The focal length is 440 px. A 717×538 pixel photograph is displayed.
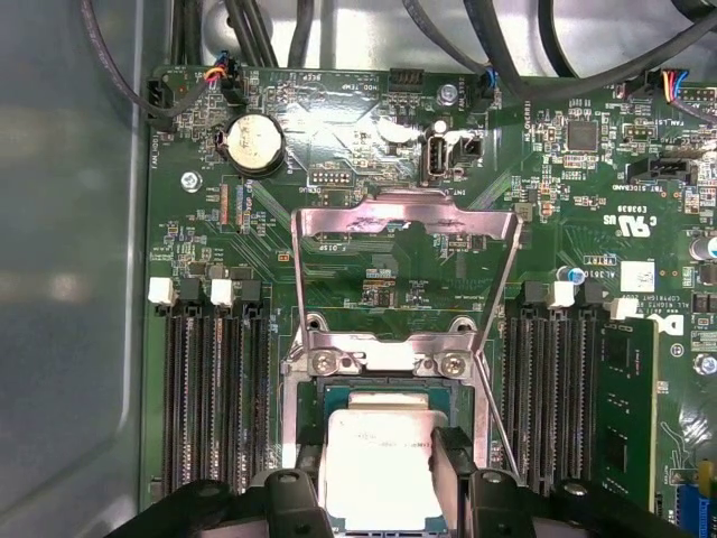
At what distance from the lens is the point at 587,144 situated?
16.9cm

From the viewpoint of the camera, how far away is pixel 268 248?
167 millimetres

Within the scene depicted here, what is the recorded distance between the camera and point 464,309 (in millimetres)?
168

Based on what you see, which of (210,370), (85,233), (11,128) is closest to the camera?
(11,128)

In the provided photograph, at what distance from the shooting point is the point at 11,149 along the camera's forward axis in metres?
0.104

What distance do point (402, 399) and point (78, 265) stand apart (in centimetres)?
11.4

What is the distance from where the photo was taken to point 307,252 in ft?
0.546

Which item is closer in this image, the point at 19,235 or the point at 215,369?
the point at 19,235

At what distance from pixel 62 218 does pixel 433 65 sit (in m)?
0.146

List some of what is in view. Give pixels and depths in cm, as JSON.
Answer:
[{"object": "green motherboard", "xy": [336, 146], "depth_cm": 16.8}, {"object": "small flat square cpu", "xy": [374, 460], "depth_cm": 15.4}, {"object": "bright metal load plate", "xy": [394, 210], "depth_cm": 16.4}]

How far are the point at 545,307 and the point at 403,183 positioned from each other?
2.69 inches

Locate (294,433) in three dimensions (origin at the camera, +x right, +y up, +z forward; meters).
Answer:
(-0.024, -0.059, 0.164)

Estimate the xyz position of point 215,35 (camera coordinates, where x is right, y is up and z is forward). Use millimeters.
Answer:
(-60, 100, 183)

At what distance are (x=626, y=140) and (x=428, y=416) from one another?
0.129 m

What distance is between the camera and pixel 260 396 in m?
0.165

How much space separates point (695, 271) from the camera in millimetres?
169

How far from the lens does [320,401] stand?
0.161 m
